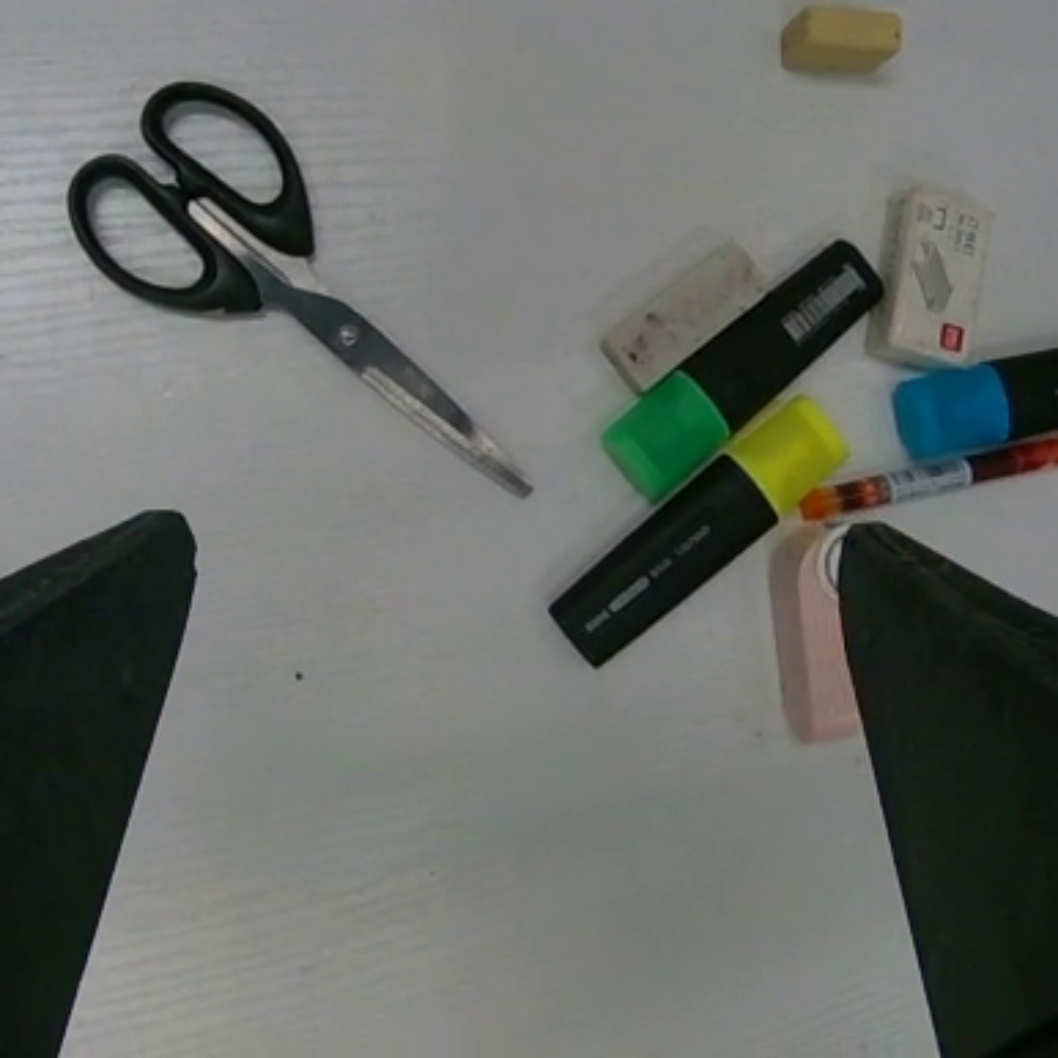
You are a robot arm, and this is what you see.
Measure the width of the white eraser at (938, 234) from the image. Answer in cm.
3 cm

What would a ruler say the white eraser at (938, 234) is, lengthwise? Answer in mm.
56 mm

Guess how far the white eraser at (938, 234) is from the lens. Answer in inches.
14 in

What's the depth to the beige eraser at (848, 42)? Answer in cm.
34 cm

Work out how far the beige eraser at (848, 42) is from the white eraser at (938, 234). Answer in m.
0.07 m

